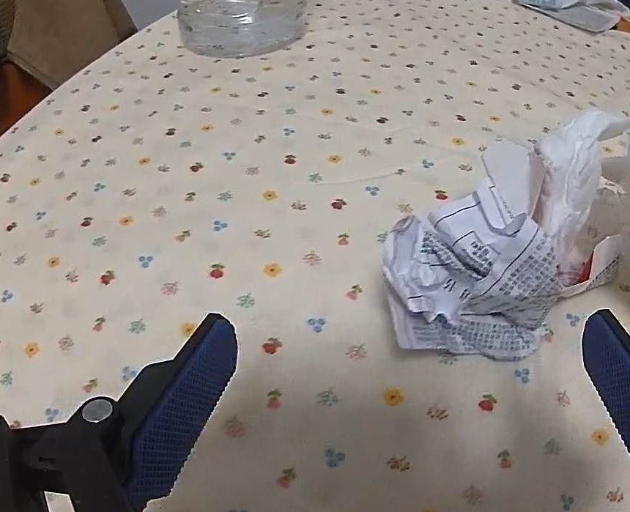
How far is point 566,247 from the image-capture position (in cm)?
16.8

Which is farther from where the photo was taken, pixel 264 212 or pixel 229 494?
pixel 264 212

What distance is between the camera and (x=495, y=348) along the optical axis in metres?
0.17

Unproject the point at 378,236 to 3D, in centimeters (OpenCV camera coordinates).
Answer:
(3.1, -1.0, 22.0)

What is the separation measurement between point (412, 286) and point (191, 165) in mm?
162

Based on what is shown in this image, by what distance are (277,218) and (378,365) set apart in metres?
0.09

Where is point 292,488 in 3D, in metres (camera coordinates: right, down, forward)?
(-0.011, 0.082, 0.145)

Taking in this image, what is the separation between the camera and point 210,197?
0.785 ft

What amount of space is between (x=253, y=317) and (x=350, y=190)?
0.09 meters

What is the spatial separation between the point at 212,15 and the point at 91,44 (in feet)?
0.71

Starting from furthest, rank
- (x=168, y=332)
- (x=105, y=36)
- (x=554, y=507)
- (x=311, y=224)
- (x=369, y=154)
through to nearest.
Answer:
(x=105, y=36) > (x=369, y=154) > (x=311, y=224) > (x=168, y=332) > (x=554, y=507)

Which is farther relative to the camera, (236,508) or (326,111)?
(326,111)

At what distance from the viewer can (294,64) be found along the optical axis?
0.34m

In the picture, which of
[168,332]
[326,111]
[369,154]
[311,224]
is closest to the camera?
[168,332]

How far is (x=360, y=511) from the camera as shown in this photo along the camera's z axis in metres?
0.14

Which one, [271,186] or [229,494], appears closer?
[229,494]

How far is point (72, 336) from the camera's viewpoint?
0.600 ft

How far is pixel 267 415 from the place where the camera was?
0.16m

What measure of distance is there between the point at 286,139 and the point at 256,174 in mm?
36

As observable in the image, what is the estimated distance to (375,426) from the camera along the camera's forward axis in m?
0.16

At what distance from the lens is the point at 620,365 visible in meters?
0.08

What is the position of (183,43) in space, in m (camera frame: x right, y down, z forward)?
(-0.125, -0.182, 0.361)

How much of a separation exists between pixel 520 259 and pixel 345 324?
3.12 inches
